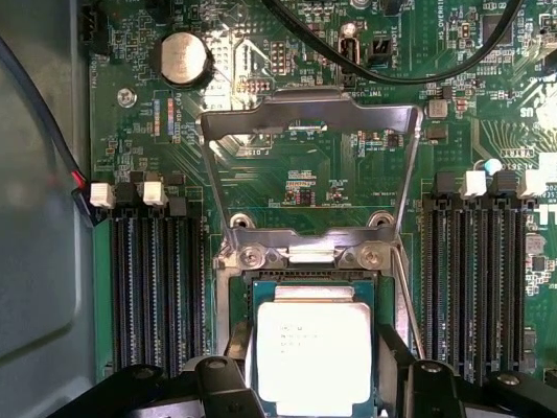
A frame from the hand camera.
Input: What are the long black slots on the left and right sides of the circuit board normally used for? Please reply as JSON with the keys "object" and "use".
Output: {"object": "memory slots", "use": "holding RAM modules and connecting them to the motherboard"}
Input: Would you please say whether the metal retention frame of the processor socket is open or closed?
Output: The metal retention frame is open, swung up away from the processor.
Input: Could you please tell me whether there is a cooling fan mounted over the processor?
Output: No, there isn't.
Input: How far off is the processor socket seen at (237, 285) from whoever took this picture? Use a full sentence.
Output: Seen from the camera, the processor socket seen at (237, 285) lies at a depth of 166 millimeters.
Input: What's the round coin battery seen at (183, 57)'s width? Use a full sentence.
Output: For the round coin battery seen at (183, 57), the width is 22 millimeters.
